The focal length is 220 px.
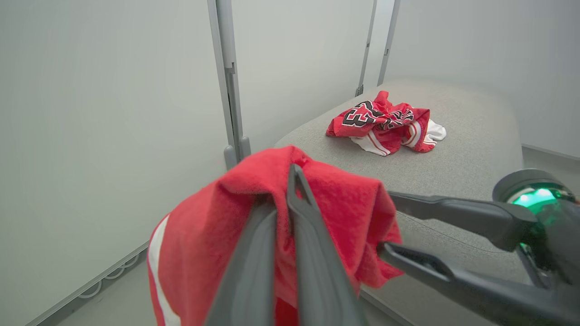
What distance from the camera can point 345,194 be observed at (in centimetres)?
9.4

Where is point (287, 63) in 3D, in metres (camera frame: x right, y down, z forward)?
(-0.007, -0.364, 0.868)

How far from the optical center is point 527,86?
94.3 cm

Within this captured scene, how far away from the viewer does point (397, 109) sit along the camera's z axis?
492 mm

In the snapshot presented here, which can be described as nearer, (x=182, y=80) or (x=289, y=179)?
(x=289, y=179)

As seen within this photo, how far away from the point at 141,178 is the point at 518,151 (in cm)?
93.5

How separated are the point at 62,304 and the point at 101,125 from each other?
17.43 inches

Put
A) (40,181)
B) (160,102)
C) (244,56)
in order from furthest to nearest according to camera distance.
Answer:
1. (244,56)
2. (160,102)
3. (40,181)

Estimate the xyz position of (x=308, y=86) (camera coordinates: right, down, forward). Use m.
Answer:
(0.092, -0.328, 1.044)

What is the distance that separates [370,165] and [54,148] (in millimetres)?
618

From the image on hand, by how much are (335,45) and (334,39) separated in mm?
39

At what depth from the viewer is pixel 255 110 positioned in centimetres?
81.8

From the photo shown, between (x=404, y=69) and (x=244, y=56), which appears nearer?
(x=244, y=56)

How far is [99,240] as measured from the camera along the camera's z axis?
52.0 centimetres

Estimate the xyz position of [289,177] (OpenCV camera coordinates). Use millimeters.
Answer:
(0, 9, 92)

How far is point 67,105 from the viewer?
0.398 metres

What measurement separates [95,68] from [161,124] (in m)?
0.177

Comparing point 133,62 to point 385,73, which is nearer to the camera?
point 133,62

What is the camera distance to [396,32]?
1267 millimetres

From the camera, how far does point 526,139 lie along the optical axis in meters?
1.018

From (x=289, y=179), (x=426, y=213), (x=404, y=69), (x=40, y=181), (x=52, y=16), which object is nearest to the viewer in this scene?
(x=289, y=179)

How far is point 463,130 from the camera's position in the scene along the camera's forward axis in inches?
22.47

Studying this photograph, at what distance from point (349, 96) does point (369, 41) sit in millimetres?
353
